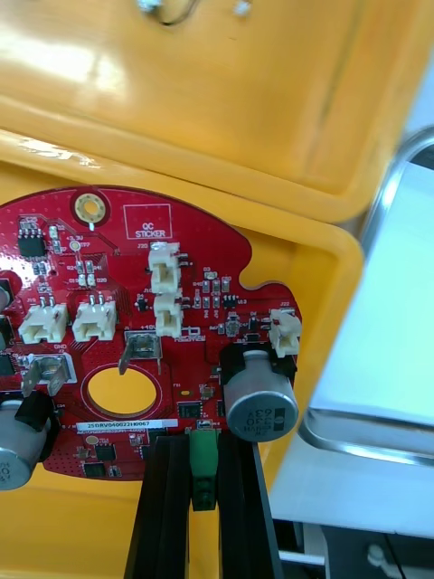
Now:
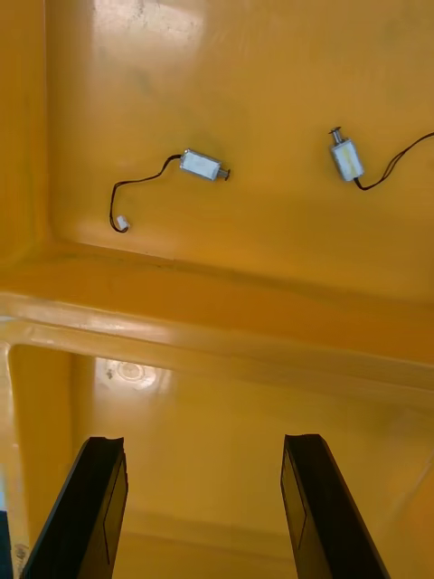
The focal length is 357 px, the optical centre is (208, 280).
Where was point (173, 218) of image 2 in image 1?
out of view
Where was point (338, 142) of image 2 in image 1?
out of view
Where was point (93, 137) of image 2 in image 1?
out of view
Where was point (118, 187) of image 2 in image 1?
out of view
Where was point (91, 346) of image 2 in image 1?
out of view
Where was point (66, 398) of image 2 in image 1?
out of view
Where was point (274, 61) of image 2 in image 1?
out of view
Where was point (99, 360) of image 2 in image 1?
out of view
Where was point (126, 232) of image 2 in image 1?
out of view
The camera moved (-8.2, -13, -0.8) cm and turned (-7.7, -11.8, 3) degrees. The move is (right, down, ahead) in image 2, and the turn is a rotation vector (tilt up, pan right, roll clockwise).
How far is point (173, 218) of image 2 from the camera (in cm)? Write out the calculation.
Same point in image 1: out of view, so can't triangulate
Depth ≈ 22.0 cm
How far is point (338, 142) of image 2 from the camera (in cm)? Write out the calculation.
Same point in image 1: out of view, so can't triangulate
Depth ≈ 19.0 cm
